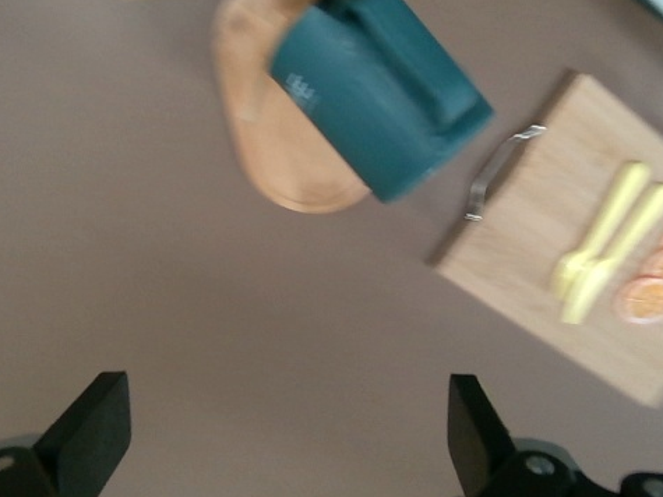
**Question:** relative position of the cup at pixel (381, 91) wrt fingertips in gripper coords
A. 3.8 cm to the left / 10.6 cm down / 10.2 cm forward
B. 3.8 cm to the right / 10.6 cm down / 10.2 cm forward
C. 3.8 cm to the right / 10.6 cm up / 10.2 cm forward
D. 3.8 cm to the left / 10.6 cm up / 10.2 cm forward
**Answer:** C. 3.8 cm to the right / 10.6 cm up / 10.2 cm forward

